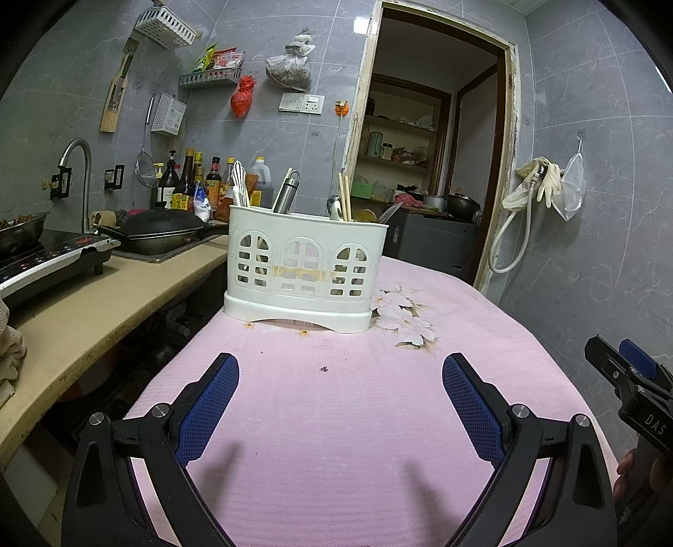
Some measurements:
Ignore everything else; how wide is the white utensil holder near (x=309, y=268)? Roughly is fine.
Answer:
About 115 millimeters
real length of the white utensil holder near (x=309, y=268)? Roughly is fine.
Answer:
About 174 millimeters
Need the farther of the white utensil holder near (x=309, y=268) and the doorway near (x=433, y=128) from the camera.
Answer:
The doorway
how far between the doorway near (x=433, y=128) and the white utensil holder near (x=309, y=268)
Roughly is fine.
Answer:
About 2344 millimeters
